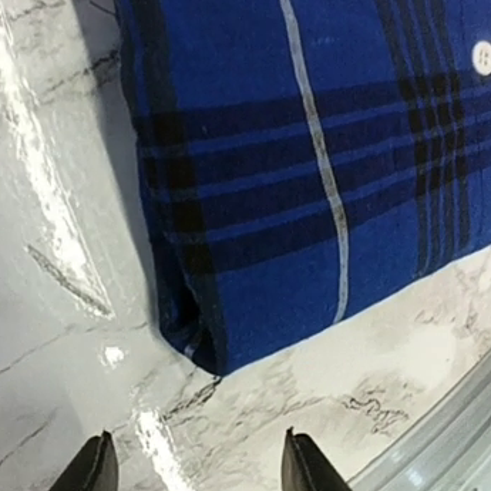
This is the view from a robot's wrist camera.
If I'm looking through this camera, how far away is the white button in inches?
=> 5.9
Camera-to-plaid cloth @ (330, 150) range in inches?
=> 4.8
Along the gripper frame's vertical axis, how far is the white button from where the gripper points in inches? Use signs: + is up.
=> 3.0
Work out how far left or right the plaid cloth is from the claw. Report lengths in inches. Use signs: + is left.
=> -1.4
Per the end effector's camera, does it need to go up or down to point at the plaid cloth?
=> up
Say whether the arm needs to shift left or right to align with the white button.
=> right
